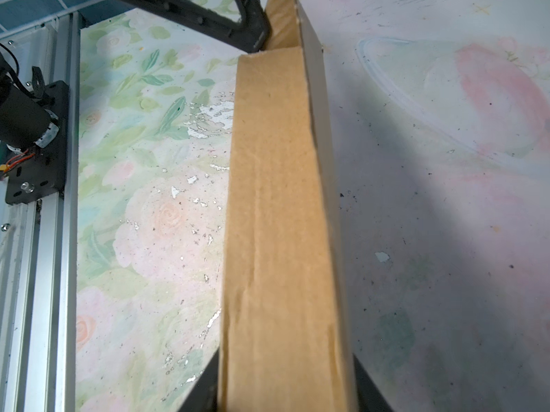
Input: Out of the spot at column 121, row 207 and the spot at column 546, row 236, which is closer in?
Output: The spot at column 546, row 236 is the nearer one.
Input: Determine whether the spot at column 215, row 91 is located at a distance greater than 200 millimetres from the camera.
Output: Yes
Input: Please tell me the depth of the spot at column 120, row 95 as seen from the camera.
Output: Maybe 367 millimetres.
